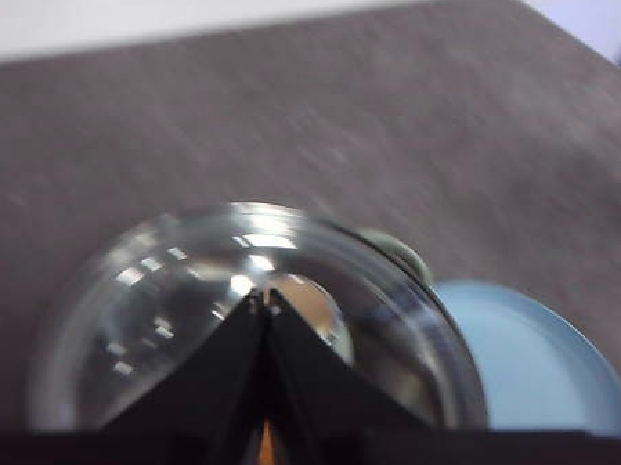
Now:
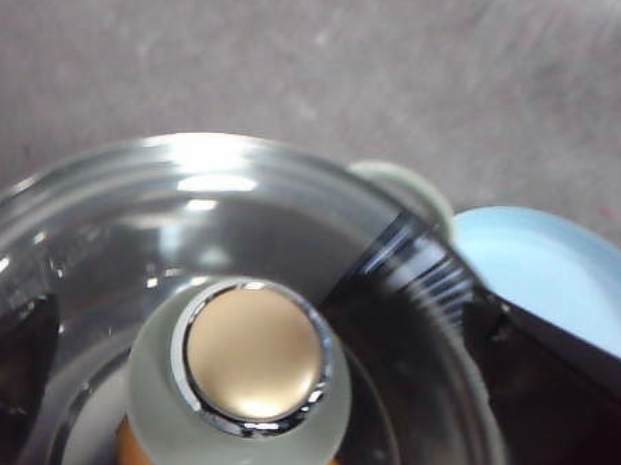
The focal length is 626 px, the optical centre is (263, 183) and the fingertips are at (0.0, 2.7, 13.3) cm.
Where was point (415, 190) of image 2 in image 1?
[403, 253]
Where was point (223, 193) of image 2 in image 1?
[269, 247]
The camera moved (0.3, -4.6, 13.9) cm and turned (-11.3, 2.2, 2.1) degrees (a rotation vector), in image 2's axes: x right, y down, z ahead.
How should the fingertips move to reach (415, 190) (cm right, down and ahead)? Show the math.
Match in image 1: (403, 253)
Lens distortion: small
Without the rotation = (403, 253) rotated by (11.3, -2.2, -2.1) degrees = (378, 124)
Shift in y = 124 − 190 = -66 px
Pixels from centre = 124 − 183 = -59 px
Depth = (focal length × move down − pixels from centre × move ahead) ÷ shift = (626 × (-4.6) − (-59) × 13.9) ÷ (-66) = (-2879.6 − (-820.1)) ÷ (-66) = -2059.5 ÷ (-66) = 31.2 cm
Right of the camera = (x − centre x) × depth ÷ focal length = (415 − 263) × 31.2 ÷ 626 = 7.6 cm
Down from the camera = (y − centre y) × depth ÷ focal length = (190 − 183) × 31.2 ÷ 626 = 0.3 cm
From the fingertips = (right, down, depth) − fingertips = (7.6, 0.3, 31.2) − (0.0, 2.7, 13.3) = (7.6, -2.4, 17.9) cm
Between the fingers? no
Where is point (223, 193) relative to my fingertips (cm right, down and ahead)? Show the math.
Match in image 1: (269, 247)
Lens distortion: small
Without the rotation = (269, 247) rotated by (11.3, -2.2, -2.1) degrees = (245, 123)
Shift in y = 123 − 193 = -70 px
Pixels from centre = 123 − 183 = -60 px
Depth = (focal length × move down − pixels from centre × move ahead) ÷ shift = (626 × (-4.6) − (-60) × 13.9) ÷ (-70) = (-2879.6 − (-834)) ÷ (-70) = -2045.6 ÷ (-70) = 29.2 cm
Right of the camera = (x − centre x) × depth ÷ focal length = (223 − 263) × 29.2 ÷ 626 = -1.9 cm
Down from the camera = (y − centre y) × depth ÷ focal length = (193 − 183) × 29.2 ÷ 626 = 0.5 cm
From the fingertips = (right, down, depth) − fingertips = (-1.9, 0.5, 29.2) − (0.0, 2.7, 13.3) = (-1.9, -2.2, 15.9) cm
Between the fingers? no
